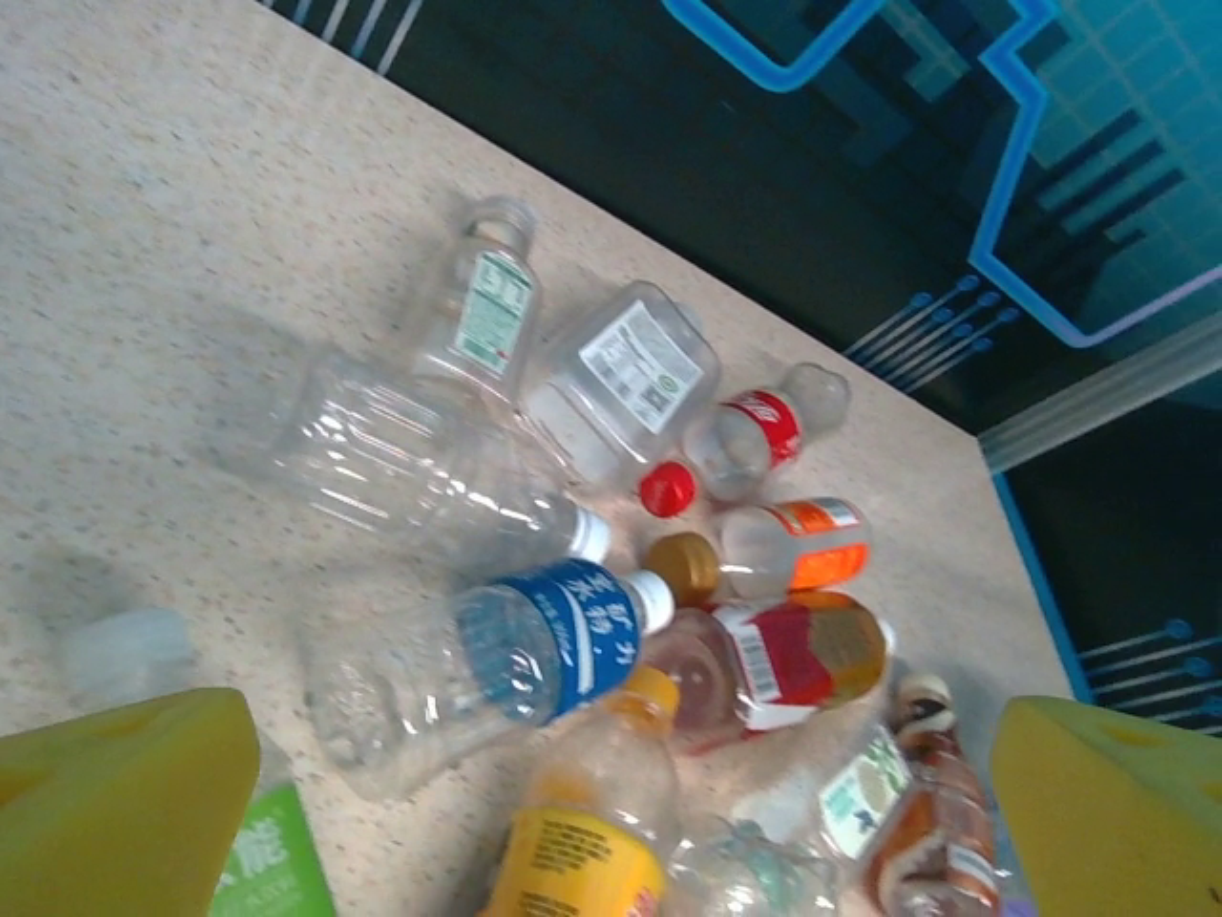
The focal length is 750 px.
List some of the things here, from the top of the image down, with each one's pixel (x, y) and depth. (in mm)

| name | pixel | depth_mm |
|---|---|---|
| clear plastic bottle | [474, 323] | 344 |
| clear plastic bottle | [619, 386] | 401 |
| clear plastic bottle | [736, 446] | 444 |
| clear plastic bottle | [430, 470] | 289 |
| clear plastic bottle | [774, 551] | 418 |
| orange label bottle | [825, 564] | 441 |
| clear plastic bottle | [739, 669] | 338 |
| clear plastic bottle | [392, 707] | 241 |
| clear plastic bottle | [841, 803] | 345 |
| clear plastic bottle | [596, 828] | 262 |
| clear plastic bottle | [938, 860] | 388 |
| clear plastic bottle | [272, 866] | 197 |
| clear plastic bottle | [720, 868] | 265 |

